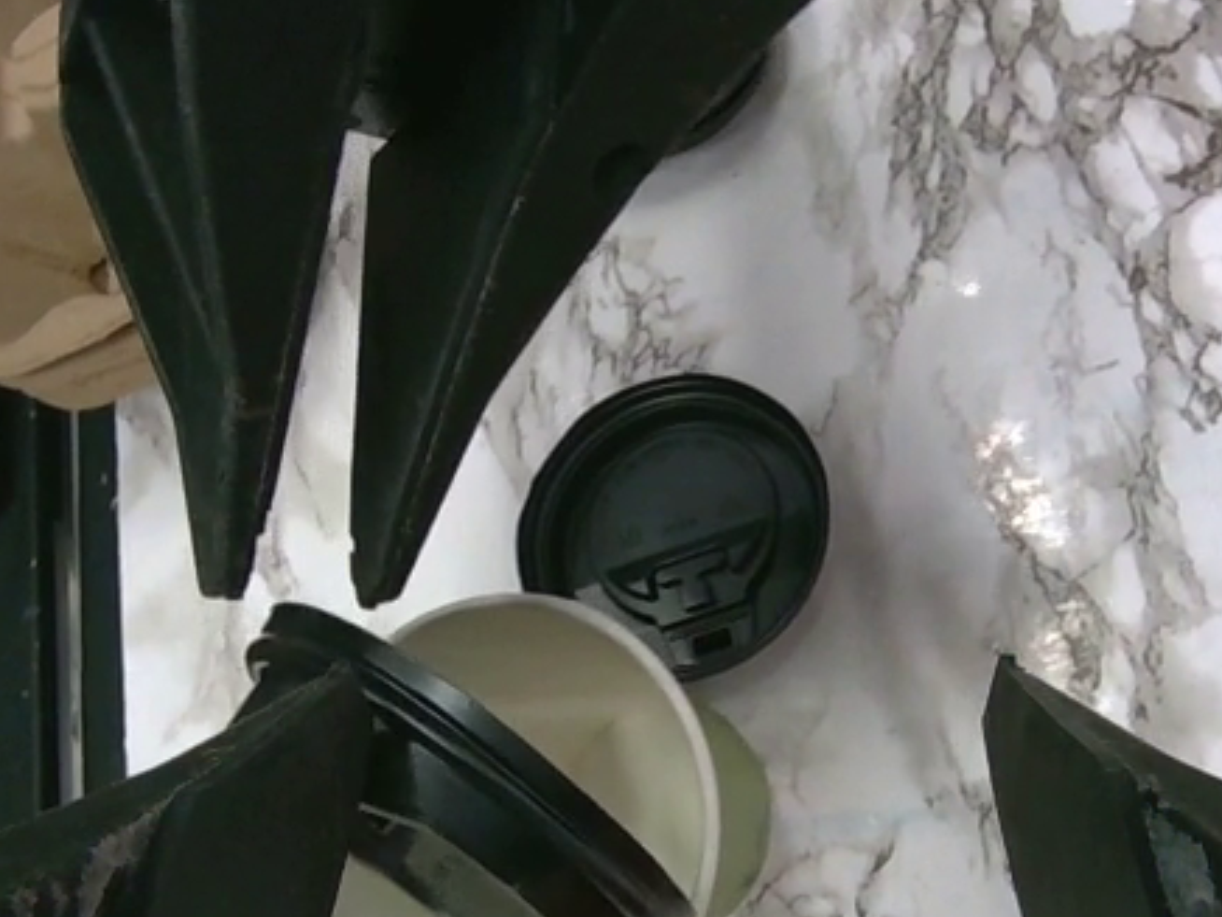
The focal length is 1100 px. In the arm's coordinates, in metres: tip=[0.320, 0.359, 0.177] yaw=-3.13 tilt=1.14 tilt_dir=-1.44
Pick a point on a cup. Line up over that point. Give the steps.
Cup: pixel (550, 666)
Going straight down, the gripper lands at: (843, 777)
Offset right in the picture ≈ -0.046 m
Offset up in the picture ≈ 0.019 m
Picture right, in the arm's axes = (cos(yaw), sin(yaw)) = (cos(-3.13), sin(-3.13)) = (-1.000, -0.012)
Picture up, in the arm's axes = (-sin(yaw), cos(yaw)) = (0.012, -1.000)
Move = offset right · picture right + offset up · picture up = -0.046 · (-1.000, -0.012) + 0.019 · (0.012, -1.000) = (0.046, -0.018) m
New position = tip + move = (0.320, 0.359) + (0.046, -0.018) = (0.366, 0.341) m
Length of the move = √(0.046² + (-0.018)²) = 0.049 m
Lined up before moving (within 0.02 m)? 0.049 ≥ 0.02, so no
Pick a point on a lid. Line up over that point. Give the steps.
Lid: pixel (674, 514)
Going straight down, the gripper lands at: (843, 777)
Offset right in the picture ≈ -0.045 m
Offset up in the picture ≈ 0.077 m
Picture right, in the arm's axes = (cos(yaw), sin(yaw)) = (cos(-3.13), sin(-3.13)) = (-1.000, -0.012)
Picture up, in the arm's axes = (-sin(yaw), cos(yaw)) = (0.012, -1.000)
Move = offset right · picture right + offset up · picture up = -0.045 · (-1.000, -0.012) + 0.077 · (0.012, -1.000) = (0.046, -0.076) m
New position = tip + move = (0.320, 0.359) + (0.046, -0.076) = (0.366, 0.283) m
Length of the move = √(0.046² + (-0.076)²) = 0.089 m
Lined up before moving (within 0.02 m)? 0.089 ≥ 0.02, so no
